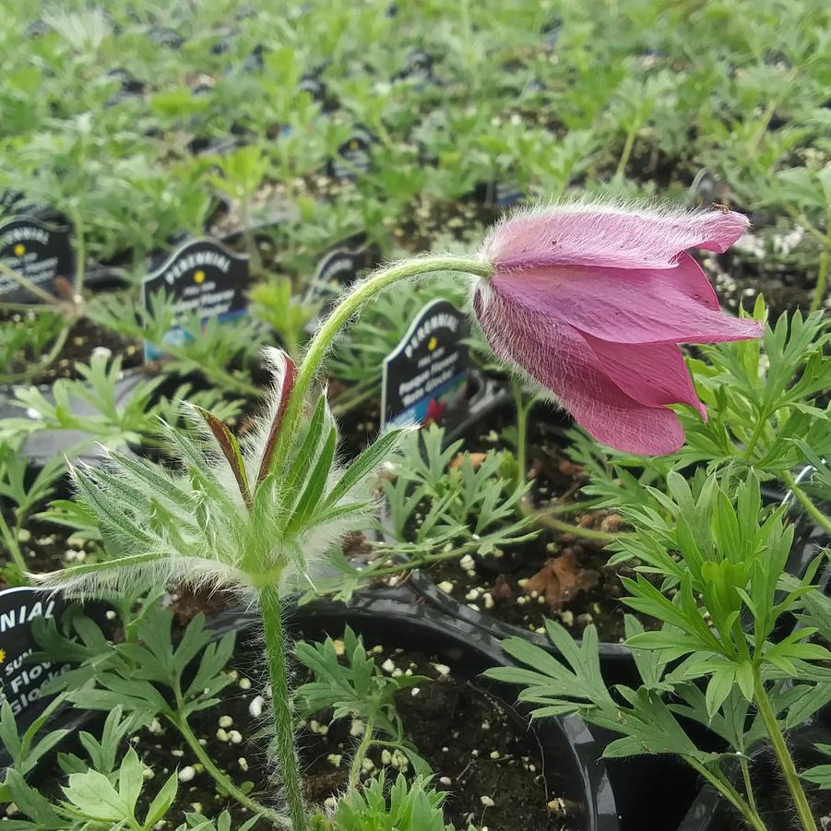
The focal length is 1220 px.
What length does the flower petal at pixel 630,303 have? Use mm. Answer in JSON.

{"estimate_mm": 45}

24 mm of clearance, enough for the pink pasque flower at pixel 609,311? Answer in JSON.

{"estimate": false}

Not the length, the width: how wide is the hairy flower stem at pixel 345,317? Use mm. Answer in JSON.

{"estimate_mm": 3}

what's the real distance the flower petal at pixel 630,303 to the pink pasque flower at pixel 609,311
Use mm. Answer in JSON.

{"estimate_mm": 4}

